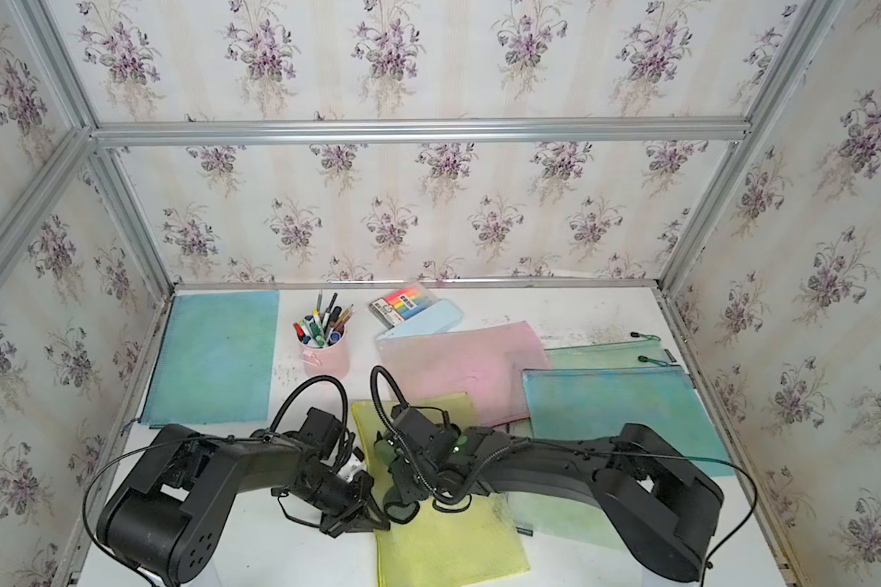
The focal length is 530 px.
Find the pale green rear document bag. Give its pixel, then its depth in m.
(635, 354), 1.106 m
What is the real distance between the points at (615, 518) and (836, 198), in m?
0.69
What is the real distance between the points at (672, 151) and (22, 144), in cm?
114.1
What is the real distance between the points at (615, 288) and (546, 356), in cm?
30.7
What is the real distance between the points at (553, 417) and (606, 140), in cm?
54.6
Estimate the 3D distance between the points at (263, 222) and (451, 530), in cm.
73.8
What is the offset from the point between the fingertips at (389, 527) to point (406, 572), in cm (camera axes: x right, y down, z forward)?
2.8, 5.8, -3.5
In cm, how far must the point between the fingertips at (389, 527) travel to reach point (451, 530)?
10.2
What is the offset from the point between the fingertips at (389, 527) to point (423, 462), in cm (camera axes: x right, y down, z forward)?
5.0, -14.4, -15.3
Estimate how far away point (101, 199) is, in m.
1.03
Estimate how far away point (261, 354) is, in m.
1.11
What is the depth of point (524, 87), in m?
0.95
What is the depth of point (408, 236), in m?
1.19
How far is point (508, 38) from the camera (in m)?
0.89
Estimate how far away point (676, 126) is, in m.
0.98
